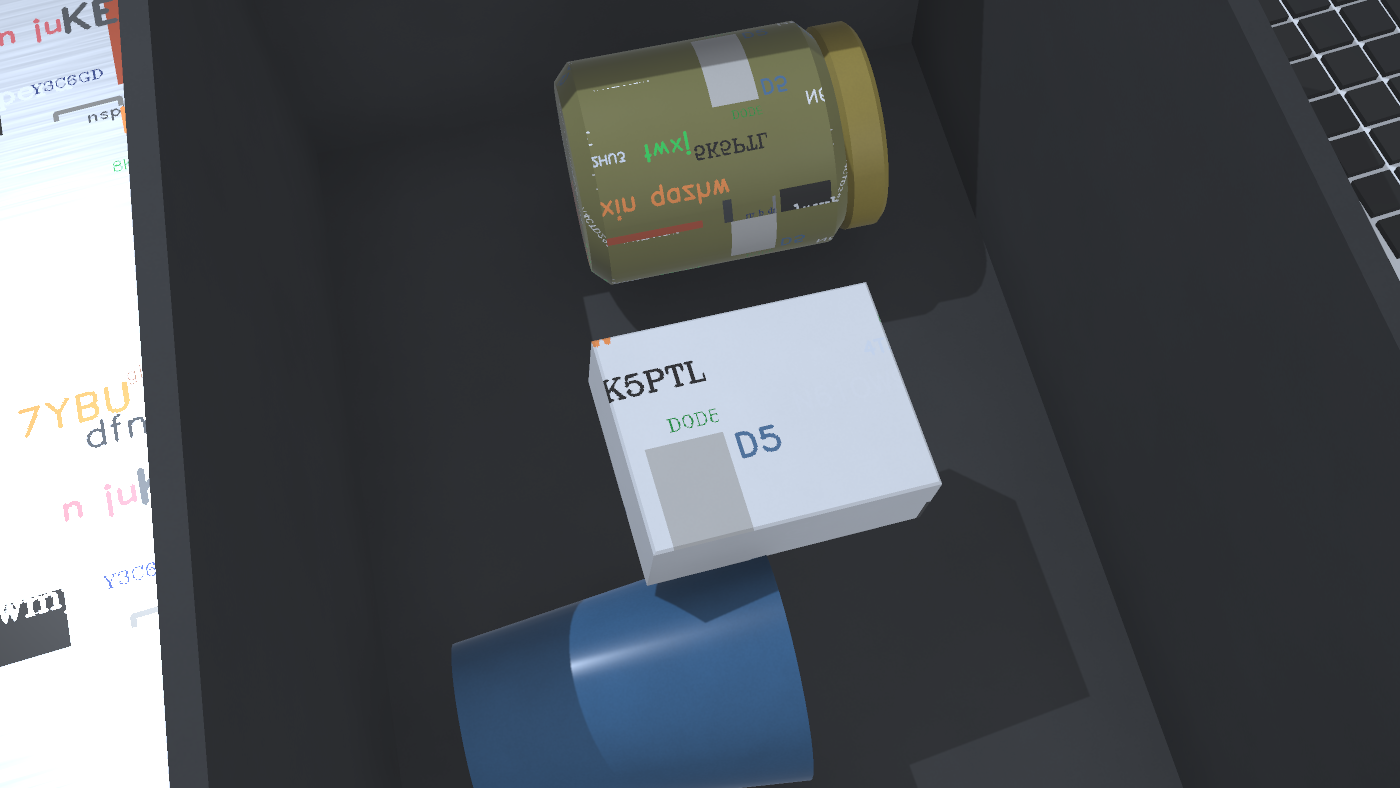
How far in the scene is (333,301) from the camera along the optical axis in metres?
0.556

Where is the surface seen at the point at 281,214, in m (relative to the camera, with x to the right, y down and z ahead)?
(-0.134, -0.058, 0.478)

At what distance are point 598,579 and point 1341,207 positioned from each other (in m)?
0.279

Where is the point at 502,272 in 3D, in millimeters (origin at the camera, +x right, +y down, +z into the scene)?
(-75, -46, 569)

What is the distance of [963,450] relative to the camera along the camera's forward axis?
0.534 metres

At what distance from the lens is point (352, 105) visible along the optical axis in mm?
574

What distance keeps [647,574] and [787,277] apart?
17.0 centimetres

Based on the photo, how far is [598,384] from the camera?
1.468ft

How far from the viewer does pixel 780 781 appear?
44.7 centimetres

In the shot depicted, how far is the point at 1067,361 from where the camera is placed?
507 millimetres

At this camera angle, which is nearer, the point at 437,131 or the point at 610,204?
the point at 610,204

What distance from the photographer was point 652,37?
578 mm

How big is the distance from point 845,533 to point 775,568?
0.068 meters

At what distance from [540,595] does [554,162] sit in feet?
0.589

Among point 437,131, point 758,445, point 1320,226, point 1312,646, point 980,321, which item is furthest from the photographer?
point 437,131

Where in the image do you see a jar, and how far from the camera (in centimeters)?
(722, 147), 50.4 centimeters

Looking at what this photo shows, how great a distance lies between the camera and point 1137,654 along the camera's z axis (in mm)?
498

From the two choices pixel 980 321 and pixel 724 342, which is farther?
pixel 980 321

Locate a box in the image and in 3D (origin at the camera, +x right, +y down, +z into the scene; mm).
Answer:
[759, 431], at (17, 11, 434)
